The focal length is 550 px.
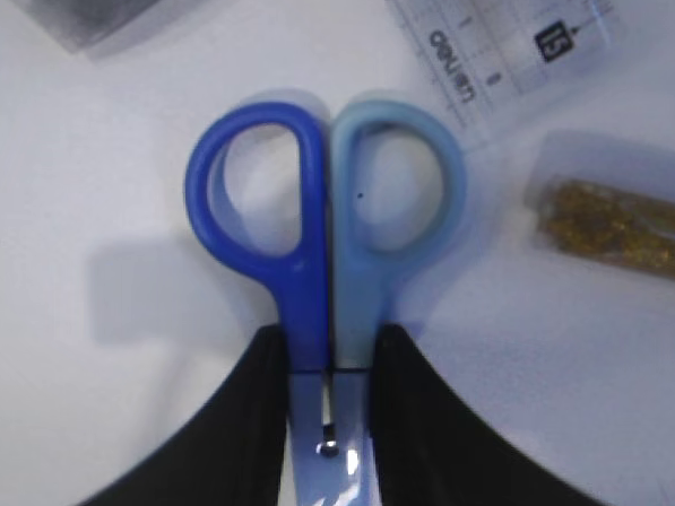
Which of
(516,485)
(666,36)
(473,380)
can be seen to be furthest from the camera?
(473,380)

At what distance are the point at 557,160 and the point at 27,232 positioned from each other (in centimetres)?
11.0

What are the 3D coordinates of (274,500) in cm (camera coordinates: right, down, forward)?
(-1.1, 4.3, 9.8)

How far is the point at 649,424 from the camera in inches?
4.94

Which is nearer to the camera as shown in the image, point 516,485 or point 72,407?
point 516,485

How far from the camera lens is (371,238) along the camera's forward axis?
11.5 centimetres

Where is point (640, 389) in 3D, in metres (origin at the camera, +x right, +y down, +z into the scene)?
(0.065, 0.029, 0.123)

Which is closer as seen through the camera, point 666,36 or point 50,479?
point 666,36

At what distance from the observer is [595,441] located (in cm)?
12.7

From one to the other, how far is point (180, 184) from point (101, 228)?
0.020 meters

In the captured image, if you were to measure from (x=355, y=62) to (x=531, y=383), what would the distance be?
7.8cm

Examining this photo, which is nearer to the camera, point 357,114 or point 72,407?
point 357,114

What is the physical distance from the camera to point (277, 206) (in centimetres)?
11.3

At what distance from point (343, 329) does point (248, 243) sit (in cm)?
2.7

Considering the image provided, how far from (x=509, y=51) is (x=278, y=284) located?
0.201 feet

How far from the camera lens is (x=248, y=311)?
0.398ft

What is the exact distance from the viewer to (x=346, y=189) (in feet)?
0.349

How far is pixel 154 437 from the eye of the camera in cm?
13.2

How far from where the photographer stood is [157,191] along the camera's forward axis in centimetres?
11.4

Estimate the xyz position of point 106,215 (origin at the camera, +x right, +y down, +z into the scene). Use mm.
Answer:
(-48, -8, 116)

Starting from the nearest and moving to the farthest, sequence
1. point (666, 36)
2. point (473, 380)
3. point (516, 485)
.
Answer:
1. point (516, 485)
2. point (666, 36)
3. point (473, 380)

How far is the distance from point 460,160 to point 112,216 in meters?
0.072

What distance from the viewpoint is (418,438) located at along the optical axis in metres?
0.078
